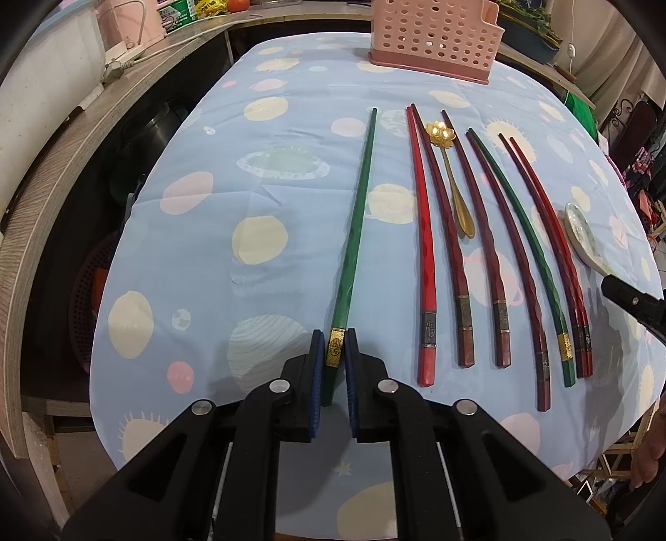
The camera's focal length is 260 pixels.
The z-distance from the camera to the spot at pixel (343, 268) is 142 millimeters.
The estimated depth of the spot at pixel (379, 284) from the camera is 138 millimeters.
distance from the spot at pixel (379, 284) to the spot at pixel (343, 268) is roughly 22 millimeters
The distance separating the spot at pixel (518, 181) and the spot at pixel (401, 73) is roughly 206 millimeters.
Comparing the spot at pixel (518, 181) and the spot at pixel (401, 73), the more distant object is the spot at pixel (401, 73).
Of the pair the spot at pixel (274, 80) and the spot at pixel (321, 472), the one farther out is the spot at pixel (274, 80).
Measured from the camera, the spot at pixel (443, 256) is 145 millimeters away.
